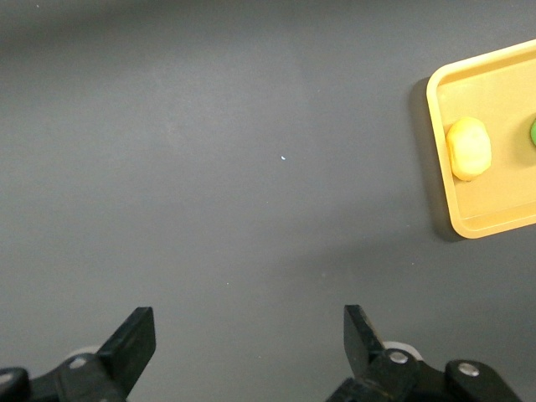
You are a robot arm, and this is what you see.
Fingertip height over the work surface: 36.2 cm.
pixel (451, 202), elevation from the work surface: 1.7 cm.
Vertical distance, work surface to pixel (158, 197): 0.0 cm.
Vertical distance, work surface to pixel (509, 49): 2.8 cm.
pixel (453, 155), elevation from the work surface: 3.4 cm.
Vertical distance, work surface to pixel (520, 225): 1.7 cm.
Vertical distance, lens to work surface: 51.5 cm.
